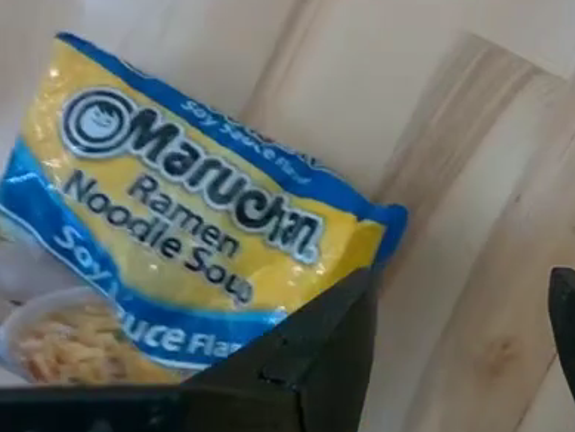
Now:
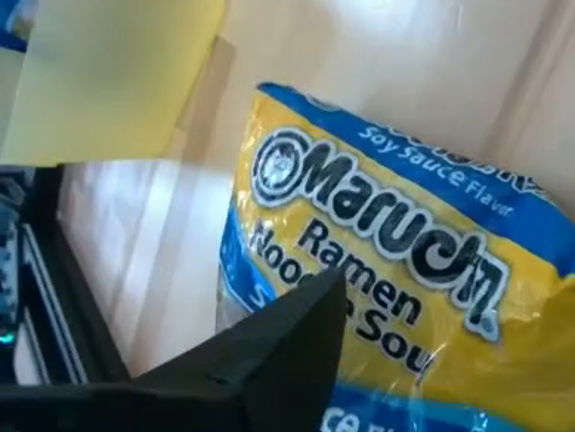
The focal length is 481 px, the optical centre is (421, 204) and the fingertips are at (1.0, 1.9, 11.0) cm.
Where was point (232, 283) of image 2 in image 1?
[36, 225]
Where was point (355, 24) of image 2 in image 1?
out of view
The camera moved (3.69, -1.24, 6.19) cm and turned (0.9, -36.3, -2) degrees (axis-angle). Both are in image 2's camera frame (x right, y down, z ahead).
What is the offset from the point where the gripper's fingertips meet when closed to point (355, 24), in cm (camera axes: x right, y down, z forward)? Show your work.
In image 1: out of view, so can't triangulate
Depth by eye ~ 15.5 cm
Right of the camera = (x - centre x) * depth / focal length = (355 - 421) * 15.5 / 481 = -2.1 cm
Down from the camera = (y - centre y) * depth / focal length = (24 - 204) * 15.5 / 481 = -5.8 cm
Offset = (right, down, depth) - fingertips = (-2.1, -5.8, 15.5) - (1.0, 1.9, 11.0) = (-3.1, -7.7, 4.5) cm
Between the fingers? no
